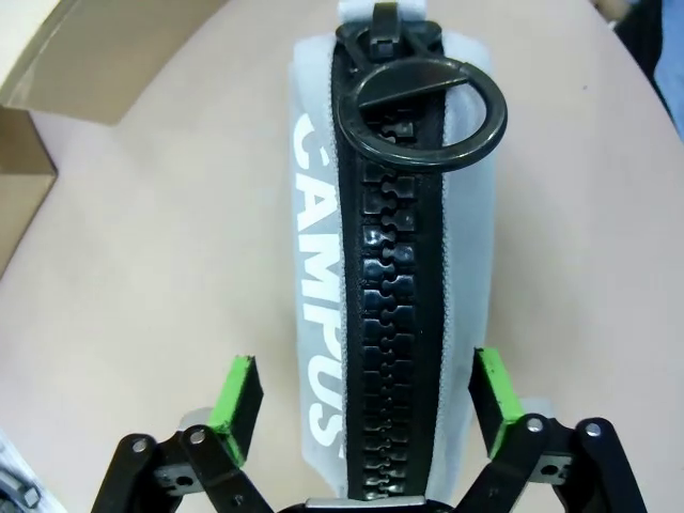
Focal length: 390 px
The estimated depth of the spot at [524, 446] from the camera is 8.2 cm.
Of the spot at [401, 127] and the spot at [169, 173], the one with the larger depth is the spot at [169, 173].
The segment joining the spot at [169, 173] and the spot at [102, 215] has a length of 5.6 cm.
